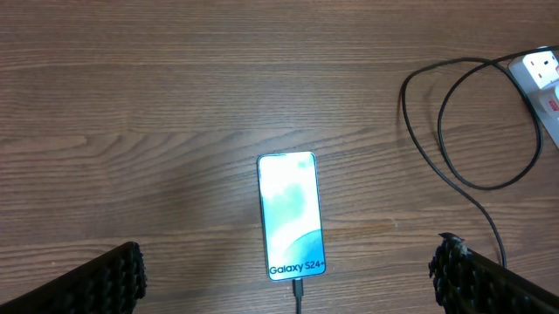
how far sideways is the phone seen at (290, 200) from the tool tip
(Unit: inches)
0.5 in right.
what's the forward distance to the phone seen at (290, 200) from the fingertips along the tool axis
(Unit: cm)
23.2 cm.
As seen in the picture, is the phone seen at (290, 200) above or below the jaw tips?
Above.
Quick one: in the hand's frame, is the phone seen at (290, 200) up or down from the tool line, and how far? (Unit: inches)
5.4 in down.
